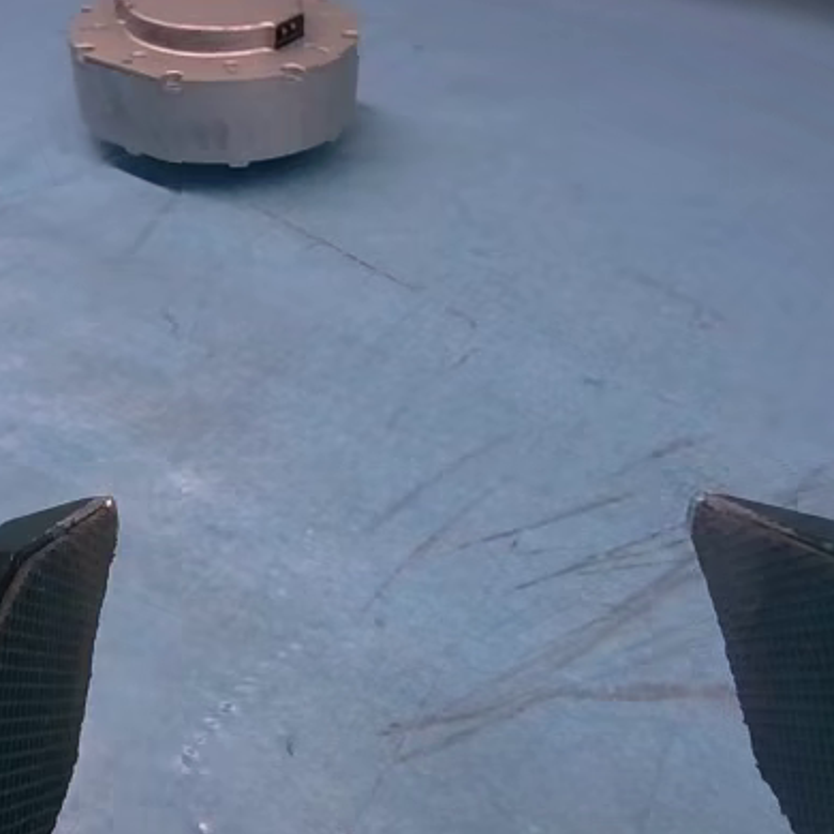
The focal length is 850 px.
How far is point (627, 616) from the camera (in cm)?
15.5
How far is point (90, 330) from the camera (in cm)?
21.4
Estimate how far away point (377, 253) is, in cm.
24.3
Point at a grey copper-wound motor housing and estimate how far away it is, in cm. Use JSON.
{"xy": [217, 69], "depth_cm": 25.9}
